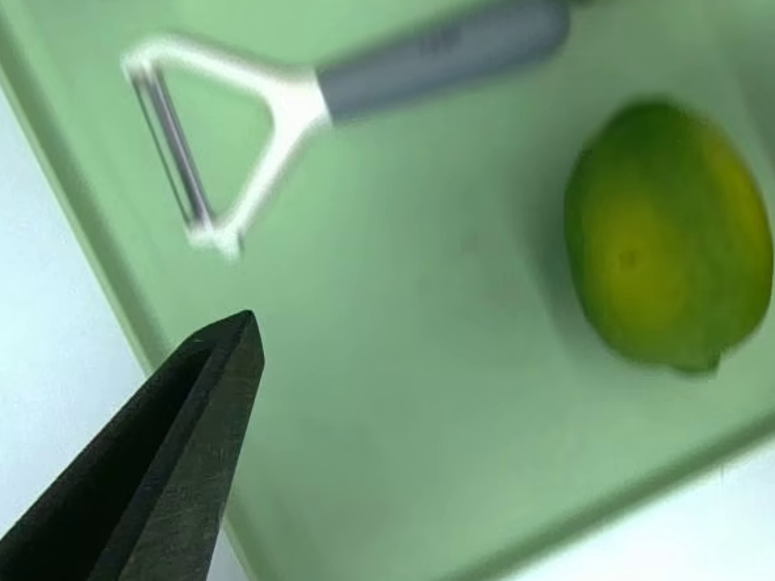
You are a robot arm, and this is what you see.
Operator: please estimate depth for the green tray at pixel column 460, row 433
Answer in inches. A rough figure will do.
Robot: ~12 in
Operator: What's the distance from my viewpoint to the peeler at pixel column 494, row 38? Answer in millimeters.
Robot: ~279 mm
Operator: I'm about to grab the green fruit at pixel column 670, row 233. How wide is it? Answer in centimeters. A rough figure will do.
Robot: ~6 cm
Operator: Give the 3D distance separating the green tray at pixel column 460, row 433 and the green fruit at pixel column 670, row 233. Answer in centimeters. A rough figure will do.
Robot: ~10 cm
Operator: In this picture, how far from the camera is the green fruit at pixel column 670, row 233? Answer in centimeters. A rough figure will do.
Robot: ~24 cm
